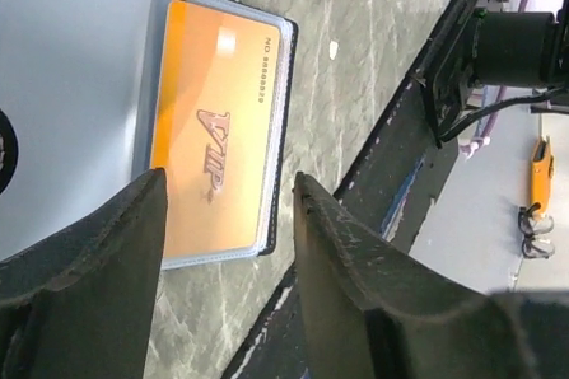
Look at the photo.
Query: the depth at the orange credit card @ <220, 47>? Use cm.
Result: ~19.4 cm
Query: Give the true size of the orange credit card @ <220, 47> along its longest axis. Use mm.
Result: ~86 mm
